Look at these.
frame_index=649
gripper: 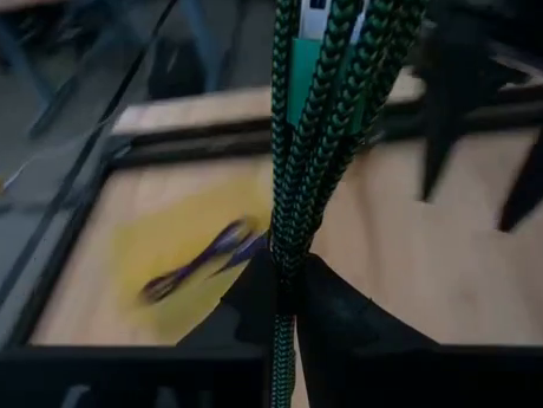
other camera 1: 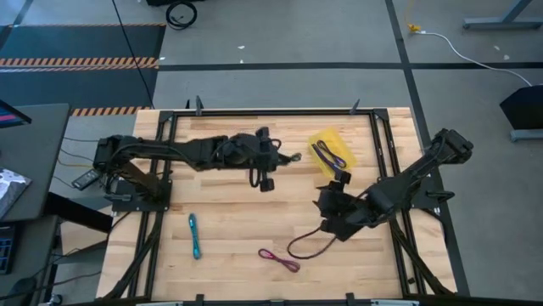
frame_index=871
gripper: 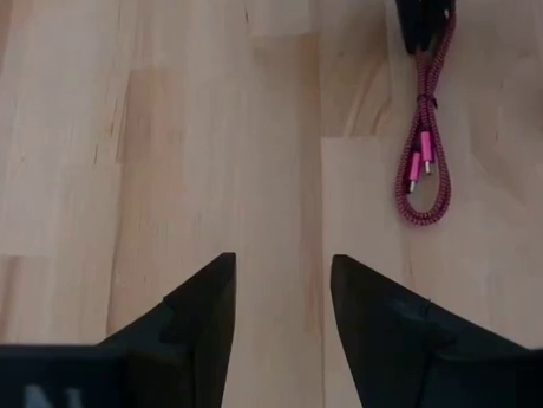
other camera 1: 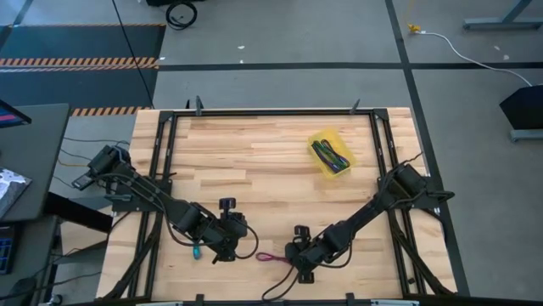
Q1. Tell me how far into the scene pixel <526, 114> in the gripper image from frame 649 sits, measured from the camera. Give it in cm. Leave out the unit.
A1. 51.6

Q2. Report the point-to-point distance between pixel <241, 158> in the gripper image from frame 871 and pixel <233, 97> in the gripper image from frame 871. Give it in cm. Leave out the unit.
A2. 4.6

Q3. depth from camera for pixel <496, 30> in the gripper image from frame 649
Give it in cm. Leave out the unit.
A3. 18.3

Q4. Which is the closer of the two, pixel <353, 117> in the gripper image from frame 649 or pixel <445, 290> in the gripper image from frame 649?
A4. pixel <353, 117> in the gripper image from frame 649

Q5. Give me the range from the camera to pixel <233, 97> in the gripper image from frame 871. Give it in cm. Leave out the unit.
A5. 27.0

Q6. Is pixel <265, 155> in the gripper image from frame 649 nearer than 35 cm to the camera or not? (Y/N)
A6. N

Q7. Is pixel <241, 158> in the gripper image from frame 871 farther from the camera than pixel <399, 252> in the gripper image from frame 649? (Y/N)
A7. N

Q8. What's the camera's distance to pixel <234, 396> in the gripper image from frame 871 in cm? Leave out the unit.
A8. 22.7

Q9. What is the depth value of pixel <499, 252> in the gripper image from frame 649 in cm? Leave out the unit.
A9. 40.3

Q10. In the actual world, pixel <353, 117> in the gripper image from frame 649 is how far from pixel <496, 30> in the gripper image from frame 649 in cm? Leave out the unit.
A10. 15.5

